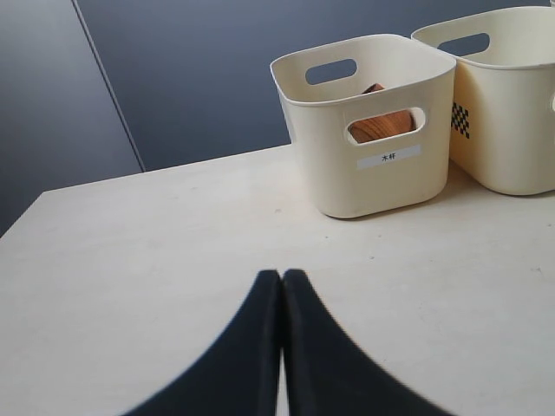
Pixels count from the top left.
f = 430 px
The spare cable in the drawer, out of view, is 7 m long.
depth from camera for the surface at (265, 28) 99.5 centimetres
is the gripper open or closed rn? Closed or nearly closed
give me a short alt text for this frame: Two cream baskets on a pale tabletop, one holding a brown wooden item, with dark gripper fingers in the foreground.
how far the surface at (118, 371) from the surface at (255, 314) 34.0 centimetres
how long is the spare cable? The spare cable is 7 m long.
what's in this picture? A pale table against a grey-blue backdrop has two cream baskets with handle cutouts at the back right, the nearer one labelled and holding something brown with wood grain, while dark gripper fingers point in from the bottom.
